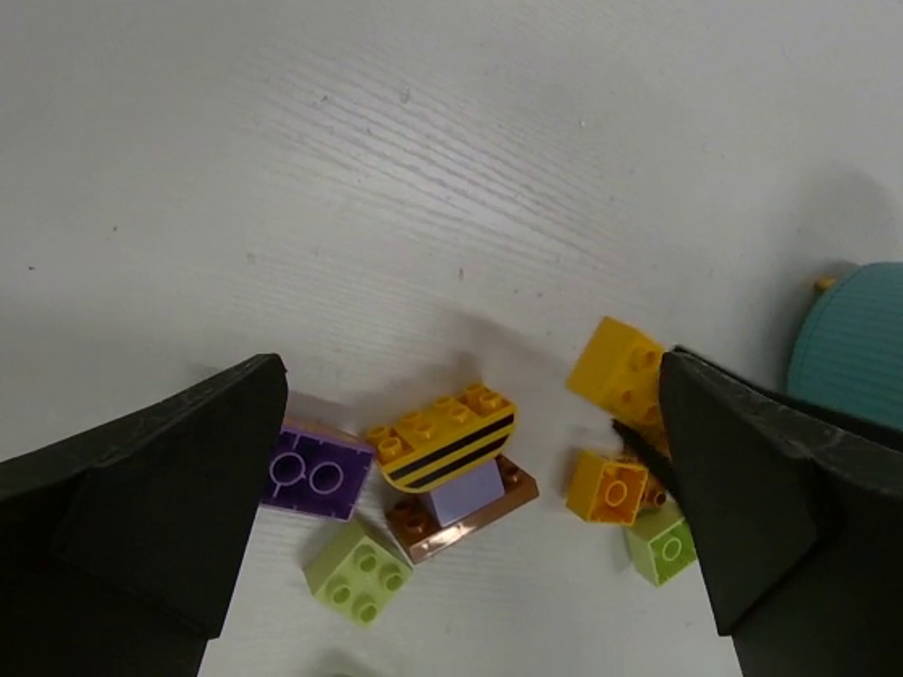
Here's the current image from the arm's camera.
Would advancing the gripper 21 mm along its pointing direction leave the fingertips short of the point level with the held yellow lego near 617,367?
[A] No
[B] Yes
[B] Yes
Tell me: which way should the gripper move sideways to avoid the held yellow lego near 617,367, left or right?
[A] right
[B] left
[B] left
